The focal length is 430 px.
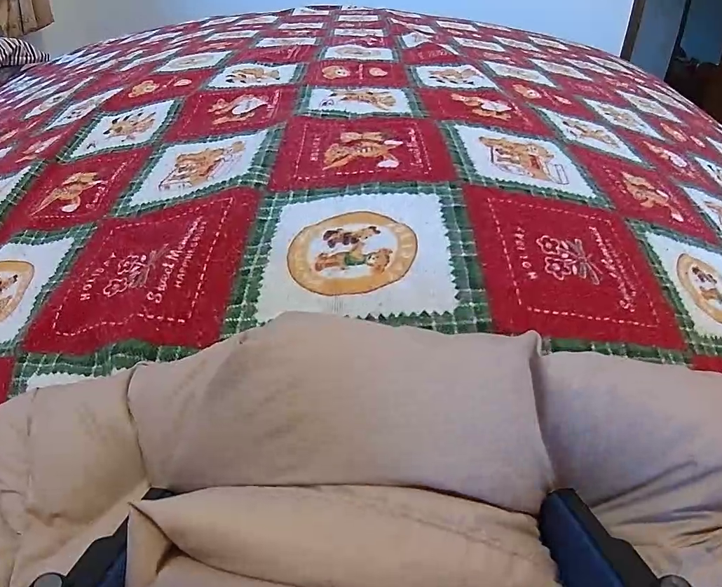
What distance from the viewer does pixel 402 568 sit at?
69mm

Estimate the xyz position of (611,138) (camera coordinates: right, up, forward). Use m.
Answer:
(0.215, 0.144, 0.315)

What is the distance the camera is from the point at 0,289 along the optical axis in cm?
16.9

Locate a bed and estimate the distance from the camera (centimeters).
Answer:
[369,167], 22.1 centimeters

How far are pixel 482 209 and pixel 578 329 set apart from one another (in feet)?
0.243

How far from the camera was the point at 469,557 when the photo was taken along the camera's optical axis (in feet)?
0.233

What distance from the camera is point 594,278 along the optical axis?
0.545ft

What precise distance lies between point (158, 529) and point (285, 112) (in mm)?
280

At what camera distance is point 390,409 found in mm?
90

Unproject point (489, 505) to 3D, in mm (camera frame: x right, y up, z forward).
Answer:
(29, -46, 84)

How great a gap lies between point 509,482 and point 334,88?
0.329 meters

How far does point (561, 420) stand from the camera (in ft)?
0.313

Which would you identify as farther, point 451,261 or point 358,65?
point 358,65

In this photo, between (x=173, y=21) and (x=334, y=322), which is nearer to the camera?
(x=334, y=322)

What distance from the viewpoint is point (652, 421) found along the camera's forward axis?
3.52 inches

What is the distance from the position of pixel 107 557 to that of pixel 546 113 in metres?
0.398

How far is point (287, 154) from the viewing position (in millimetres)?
236
